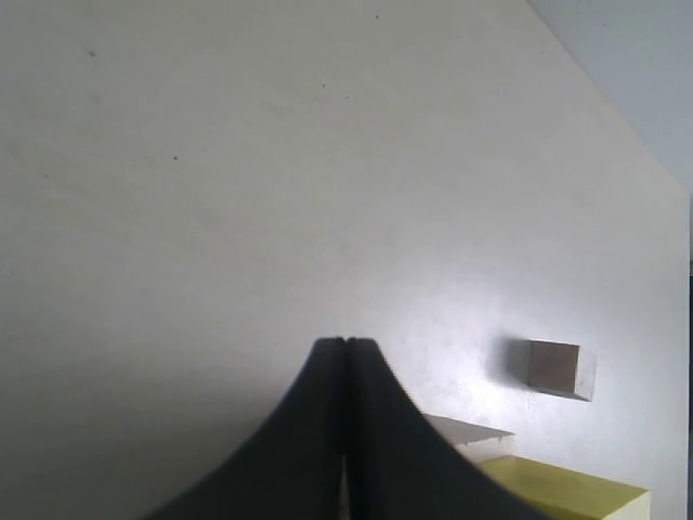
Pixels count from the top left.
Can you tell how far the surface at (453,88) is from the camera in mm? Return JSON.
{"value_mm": 390}
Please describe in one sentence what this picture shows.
The picture shows a pale, lightly speckled surface with a small cube, a yellow box-like object and a partly hidden pale block towards the lower right, and a dark gripper at the bottom.
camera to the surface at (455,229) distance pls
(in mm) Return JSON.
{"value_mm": 383}
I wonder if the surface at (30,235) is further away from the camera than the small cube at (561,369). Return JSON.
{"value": false}
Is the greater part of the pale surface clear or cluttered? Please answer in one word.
Clear
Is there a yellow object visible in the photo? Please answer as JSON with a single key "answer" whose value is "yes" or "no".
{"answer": "yes"}
